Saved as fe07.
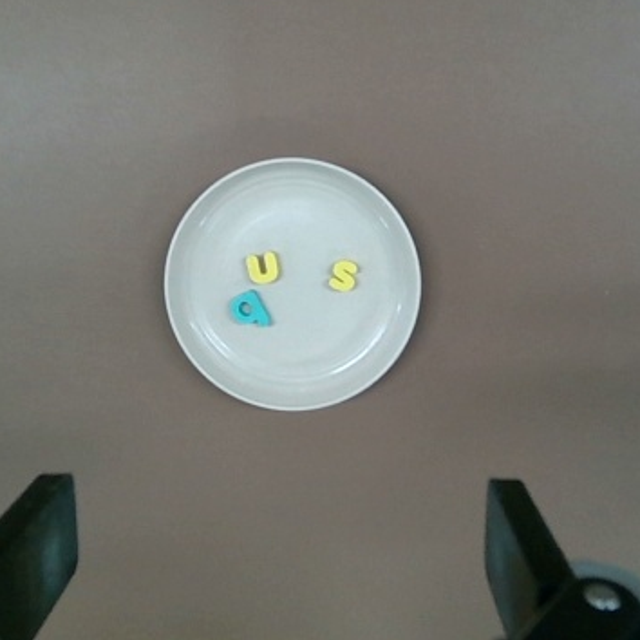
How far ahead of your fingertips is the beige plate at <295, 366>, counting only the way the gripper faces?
About 39.7 centimeters.
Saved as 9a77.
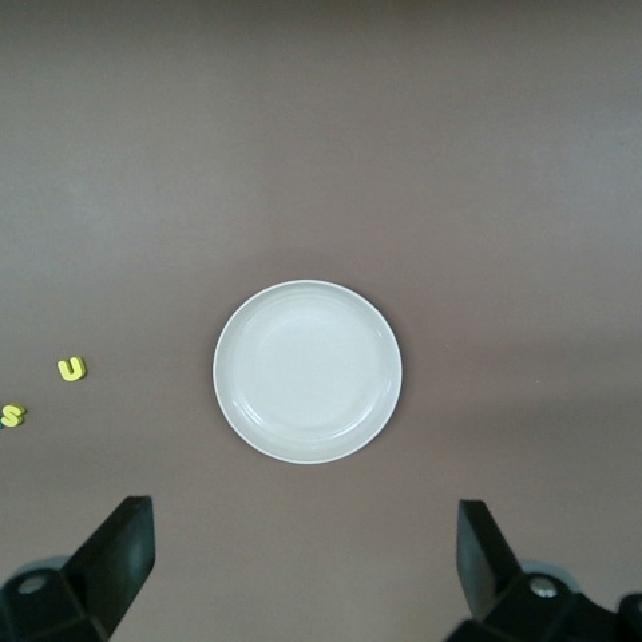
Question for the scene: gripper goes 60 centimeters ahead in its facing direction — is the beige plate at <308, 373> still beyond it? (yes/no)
No.
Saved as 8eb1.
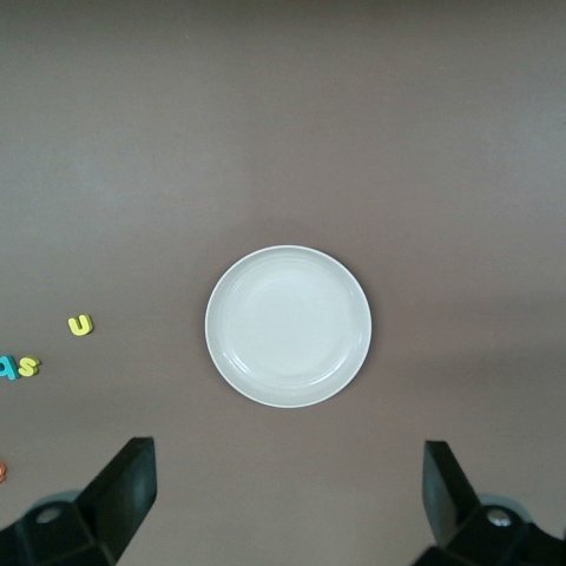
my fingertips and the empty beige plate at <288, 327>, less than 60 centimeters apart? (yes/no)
Yes.
